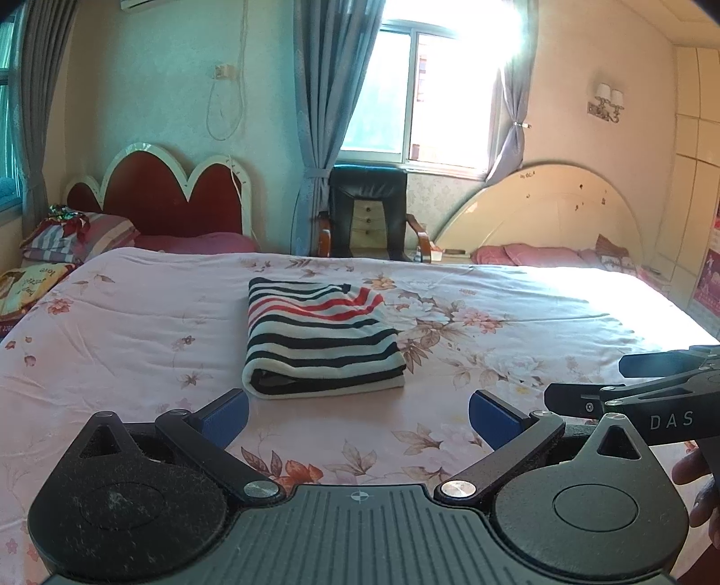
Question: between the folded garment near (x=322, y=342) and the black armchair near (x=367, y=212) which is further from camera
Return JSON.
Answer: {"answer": "black armchair"}

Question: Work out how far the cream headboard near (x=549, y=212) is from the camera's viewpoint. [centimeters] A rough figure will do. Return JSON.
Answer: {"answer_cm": 199}

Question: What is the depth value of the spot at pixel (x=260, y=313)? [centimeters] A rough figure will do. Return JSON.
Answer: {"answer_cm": 51}

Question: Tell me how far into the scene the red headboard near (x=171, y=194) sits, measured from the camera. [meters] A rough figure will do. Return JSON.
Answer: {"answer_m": 1.73}

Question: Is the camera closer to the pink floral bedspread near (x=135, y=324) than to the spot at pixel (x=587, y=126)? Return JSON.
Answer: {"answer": true}

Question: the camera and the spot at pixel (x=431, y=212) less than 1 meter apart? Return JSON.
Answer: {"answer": false}

